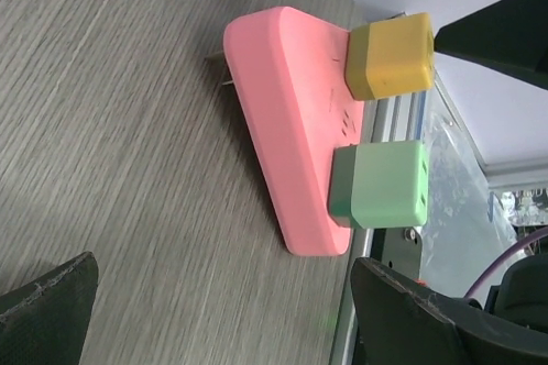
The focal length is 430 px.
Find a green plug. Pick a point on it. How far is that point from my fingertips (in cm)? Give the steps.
Where the fingertips would meet: at (227, 263), depth: about 14.9 cm
Green plug: at (380, 184), depth: about 21.9 cm
Ahead = object depth - fingertip depth = 21.9 - 14.9 = 7.0 cm
Right of the fingertips: about 7.6 cm
Down from the fingertips: about -3.1 cm
Straight-line distance = sqrt(ahead^2 + right^2 + down^2) = sqrt(7.0^2 + 7.6^2 + (-3.1)^2) = 10.8 cm
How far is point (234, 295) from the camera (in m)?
0.221
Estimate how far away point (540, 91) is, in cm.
46.2
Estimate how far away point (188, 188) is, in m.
0.205
